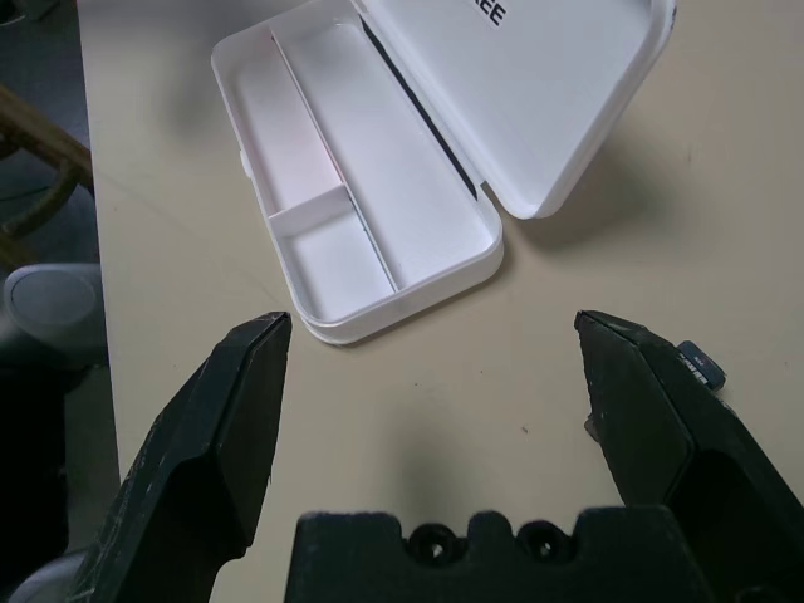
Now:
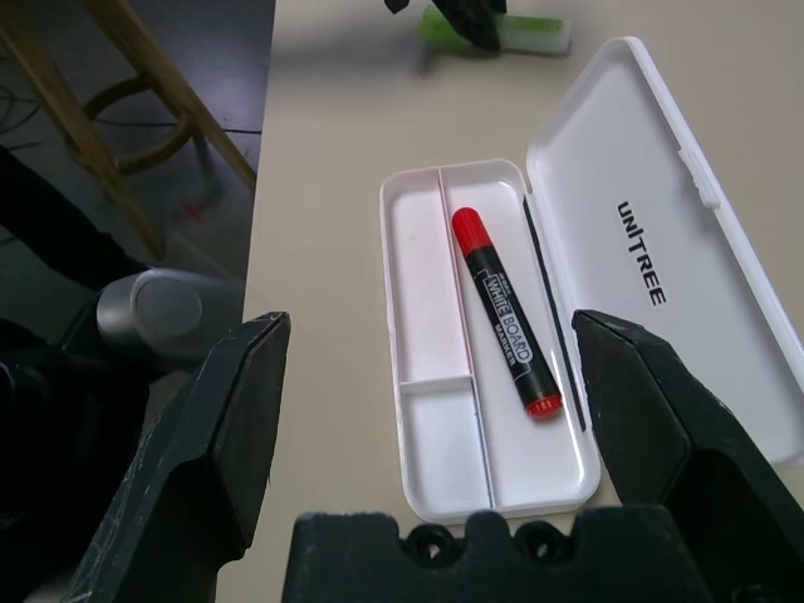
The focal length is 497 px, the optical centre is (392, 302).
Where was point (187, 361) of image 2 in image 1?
[96, 351]
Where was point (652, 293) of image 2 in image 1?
[487, 11]
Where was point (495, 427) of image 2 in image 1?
[383, 225]
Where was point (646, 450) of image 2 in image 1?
on the gripper
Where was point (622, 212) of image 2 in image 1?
out of view
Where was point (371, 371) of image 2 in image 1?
[243, 224]
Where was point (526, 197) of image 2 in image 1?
[362, 17]
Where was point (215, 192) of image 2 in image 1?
hidden
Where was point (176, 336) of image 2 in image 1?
[72, 324]
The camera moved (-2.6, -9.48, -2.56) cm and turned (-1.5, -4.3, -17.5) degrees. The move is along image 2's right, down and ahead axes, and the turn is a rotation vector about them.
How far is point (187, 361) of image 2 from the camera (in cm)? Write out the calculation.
Match in image 1: (96, 351)
Lens distortion: small
Without the rotation = (96, 351) rotated by (1.5, 4.3, 17.5) degrees = (145, 254)
Parallax in y = 254 − 361 = -107 px
Pixels from centre = 254 − 302 = -48 px
Depth = (focal length × move down − pixels from centre × move ahead) ÷ parallax = (497 × (-9.48) − (-48) × (-2.56)) ÷ (-107) = (-4711.56 − 122.88) ÷ (-107) = -4834.44 ÷ (-107) = 45.2 cm
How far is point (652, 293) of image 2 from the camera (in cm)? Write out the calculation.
Match in image 1: (487, 11)
Lens distortion: small
Without the rotation = (487, 11) rotated by (1.5, 4.3, 17.5) degrees = (617, 36)
Parallax in y = 36 − 293 = -257 px
Pixels from centre = 36 − 302 = -266 px
Depth = (focal length × move down − pixels from centre × move ahead) ÷ parallax = (497 × (-9.48) − (-266) × (-2.56)) ÷ (-257) = (-4711.56 − 680.96) ÷ (-257) = -5392.52 ÷ (-257) = 21.0 cm
